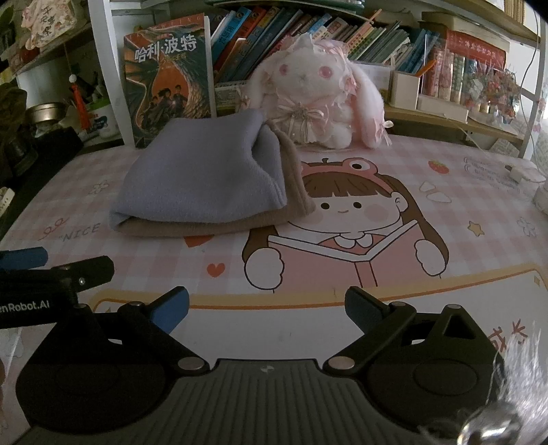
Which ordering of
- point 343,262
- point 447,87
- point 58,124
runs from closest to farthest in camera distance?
1. point 343,262
2. point 447,87
3. point 58,124

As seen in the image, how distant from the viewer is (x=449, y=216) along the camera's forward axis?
0.244 m

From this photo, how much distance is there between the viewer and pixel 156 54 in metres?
0.327

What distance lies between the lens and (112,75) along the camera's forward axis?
35.1 cm

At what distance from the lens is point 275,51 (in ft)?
1.292

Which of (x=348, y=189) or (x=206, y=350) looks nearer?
(x=206, y=350)

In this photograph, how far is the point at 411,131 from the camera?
1.375 feet

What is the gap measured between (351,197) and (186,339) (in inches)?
8.76

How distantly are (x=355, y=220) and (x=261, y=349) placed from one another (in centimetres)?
15.8

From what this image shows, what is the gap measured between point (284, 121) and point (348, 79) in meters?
0.113

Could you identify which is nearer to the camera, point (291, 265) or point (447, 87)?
point (291, 265)

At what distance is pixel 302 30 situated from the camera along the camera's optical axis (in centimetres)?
35.9

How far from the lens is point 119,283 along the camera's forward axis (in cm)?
21.1

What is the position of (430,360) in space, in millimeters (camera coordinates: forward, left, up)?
(47, -41, -33)

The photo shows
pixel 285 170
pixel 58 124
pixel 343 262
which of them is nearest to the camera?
pixel 343 262

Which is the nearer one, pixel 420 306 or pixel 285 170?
pixel 420 306

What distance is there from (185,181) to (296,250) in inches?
4.88

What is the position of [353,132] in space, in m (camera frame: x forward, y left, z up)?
(0.340, -0.131, 0.139)

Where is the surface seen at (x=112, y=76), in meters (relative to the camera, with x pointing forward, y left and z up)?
(0.354, 0.284, 0.284)

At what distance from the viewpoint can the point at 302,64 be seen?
0.296m

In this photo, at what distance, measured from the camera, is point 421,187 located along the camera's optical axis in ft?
0.936

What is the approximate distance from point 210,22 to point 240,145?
1.077 ft

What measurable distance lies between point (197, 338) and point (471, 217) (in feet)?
1.073
